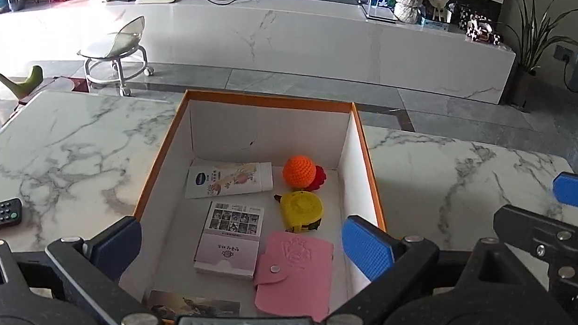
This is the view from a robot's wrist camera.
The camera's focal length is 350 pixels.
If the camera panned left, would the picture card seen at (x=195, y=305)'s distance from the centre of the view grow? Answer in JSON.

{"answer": "no"}

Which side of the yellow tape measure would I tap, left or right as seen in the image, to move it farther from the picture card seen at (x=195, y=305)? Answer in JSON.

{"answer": "left"}

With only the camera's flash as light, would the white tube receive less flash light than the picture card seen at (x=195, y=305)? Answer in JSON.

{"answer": "yes"}

